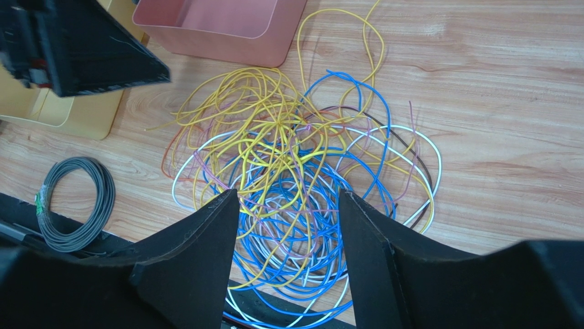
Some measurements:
**Question:** Tell me if the surface at <280, 236> is farther away than the surface at <74, 170>. (Y/N)
**Answer:** N.

**Question:** Tell me if the surface at <529, 51> is farther away than the surface at <28, 134>. (Y/N)
**Answer:** N.

**Question:** Tell me if the surface at <300, 174> is farther away than the surface at <355, 199>. (Y/N)
**Answer:** Y.

